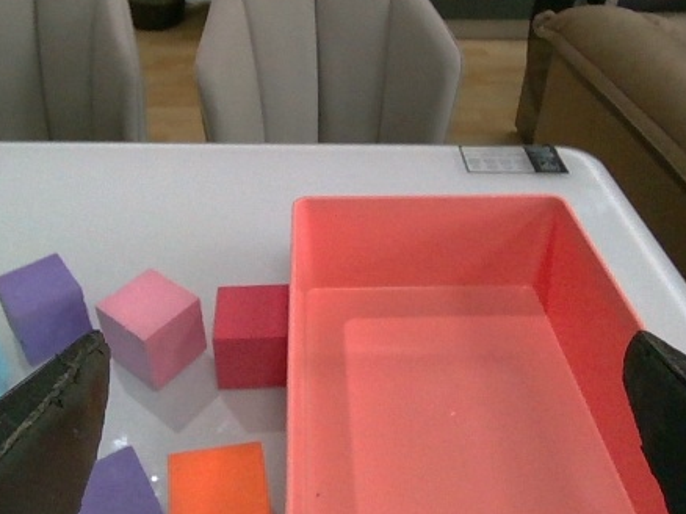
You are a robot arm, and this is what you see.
1. For pointing straight at the pink bin at [462, 436], is the needed shift up or down in the camera frame?
down
2. How far to go forward till I'm level with the pink bin at [462, 436]? Roughly is fine.
about 26 centimeters
3. How much left-right adjustment before the fingers are lined up with the pink bin at [462, 436]? Roughly is fine.
11 centimeters right
